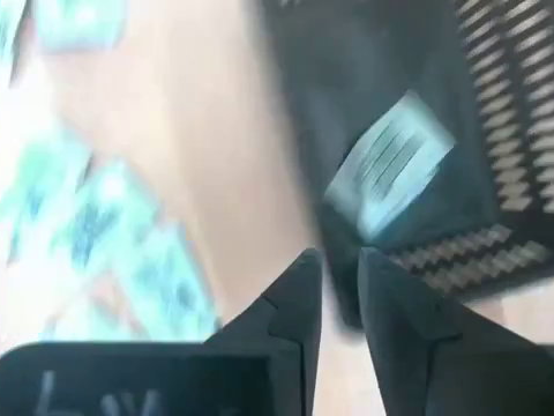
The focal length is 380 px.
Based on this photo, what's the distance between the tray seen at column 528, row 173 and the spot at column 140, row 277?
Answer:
Straight line: 19.1 cm.
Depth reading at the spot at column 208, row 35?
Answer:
I'd estimate 17.8 cm.
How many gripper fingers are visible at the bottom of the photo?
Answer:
There are two gripper fingers visible.
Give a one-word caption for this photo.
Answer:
Robotics
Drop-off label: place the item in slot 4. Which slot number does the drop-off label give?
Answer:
The label gives slot 4.
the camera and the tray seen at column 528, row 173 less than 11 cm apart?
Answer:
no
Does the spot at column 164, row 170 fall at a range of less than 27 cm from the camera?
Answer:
yes
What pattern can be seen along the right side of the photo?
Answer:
There are rows of slanted slots or holes in a dark surface.
